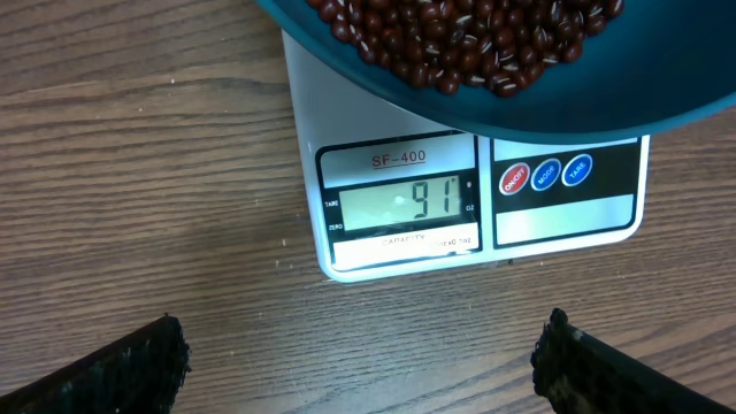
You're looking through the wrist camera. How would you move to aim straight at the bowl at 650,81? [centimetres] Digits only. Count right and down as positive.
[7.8, -5.9]
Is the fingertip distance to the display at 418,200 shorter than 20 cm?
yes
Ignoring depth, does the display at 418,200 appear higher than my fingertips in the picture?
yes
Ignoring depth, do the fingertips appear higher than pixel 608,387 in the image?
yes
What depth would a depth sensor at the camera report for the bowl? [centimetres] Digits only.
10.2
